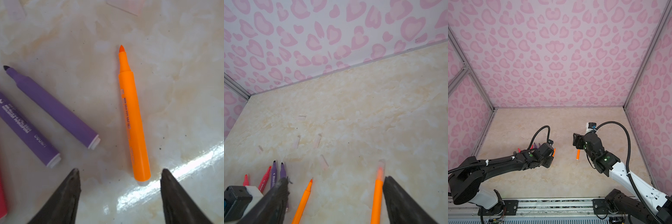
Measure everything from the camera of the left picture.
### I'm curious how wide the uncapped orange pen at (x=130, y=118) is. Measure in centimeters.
1.6 cm

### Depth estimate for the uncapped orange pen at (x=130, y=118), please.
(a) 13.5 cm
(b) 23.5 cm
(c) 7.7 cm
(a) 13.5 cm

